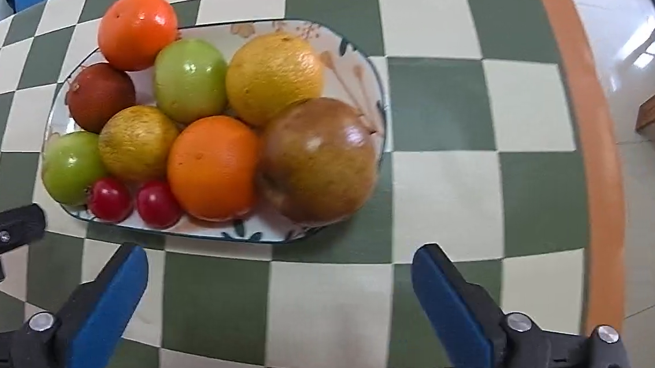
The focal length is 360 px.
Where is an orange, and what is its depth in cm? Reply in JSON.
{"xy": [215, 156], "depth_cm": 20.0}
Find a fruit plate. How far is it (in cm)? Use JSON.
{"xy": [350, 75], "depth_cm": 23.9}
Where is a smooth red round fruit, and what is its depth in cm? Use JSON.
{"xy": [108, 198], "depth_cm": 22.1}
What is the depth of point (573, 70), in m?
0.22
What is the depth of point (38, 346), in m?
0.06
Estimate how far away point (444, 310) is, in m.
0.09
